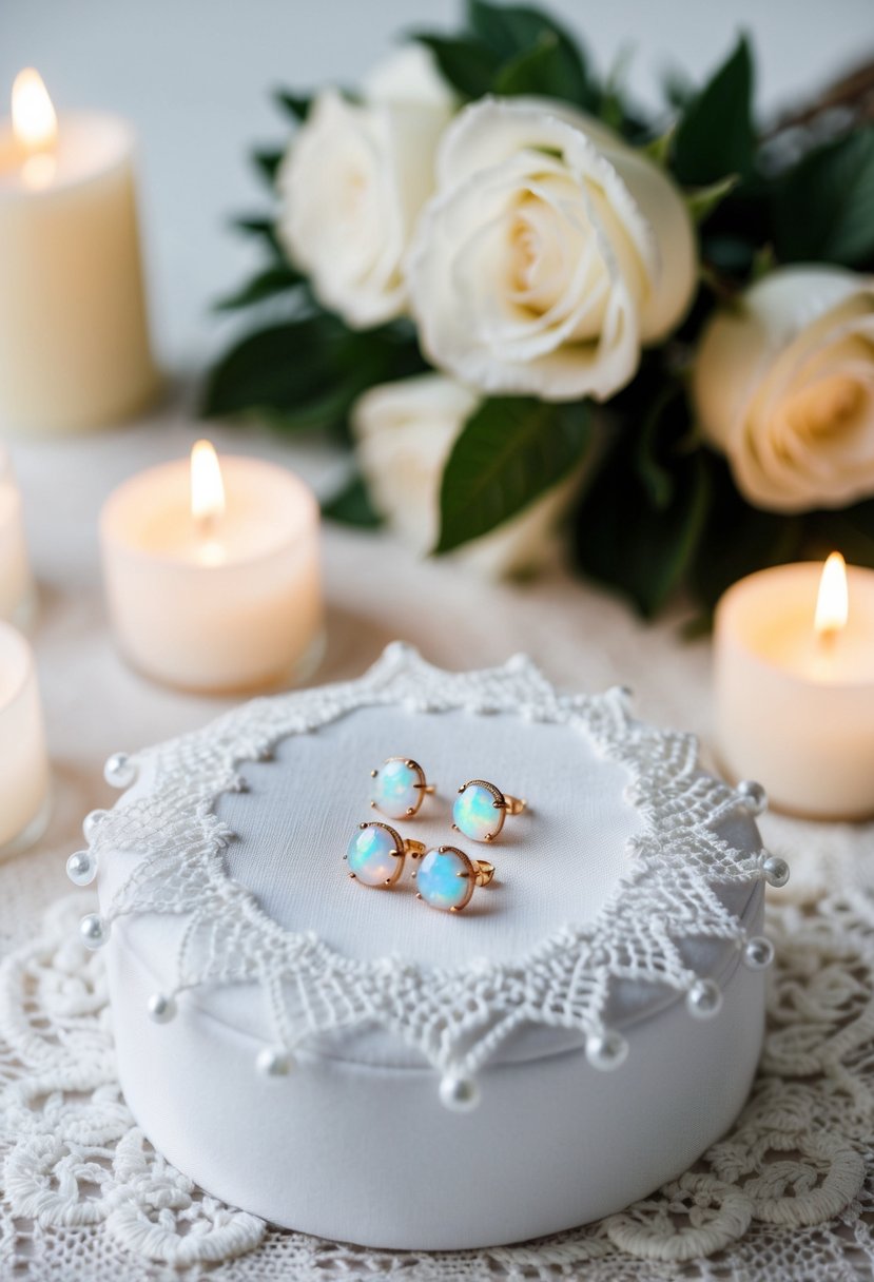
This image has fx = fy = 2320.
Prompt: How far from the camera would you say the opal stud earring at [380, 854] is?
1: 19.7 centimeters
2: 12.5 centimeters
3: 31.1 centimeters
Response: 3

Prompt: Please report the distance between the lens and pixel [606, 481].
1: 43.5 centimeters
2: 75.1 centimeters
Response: 1

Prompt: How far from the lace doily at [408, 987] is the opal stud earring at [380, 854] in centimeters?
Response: 2.1 centimeters

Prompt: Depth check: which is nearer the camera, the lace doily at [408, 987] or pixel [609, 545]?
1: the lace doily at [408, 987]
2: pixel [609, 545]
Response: 1

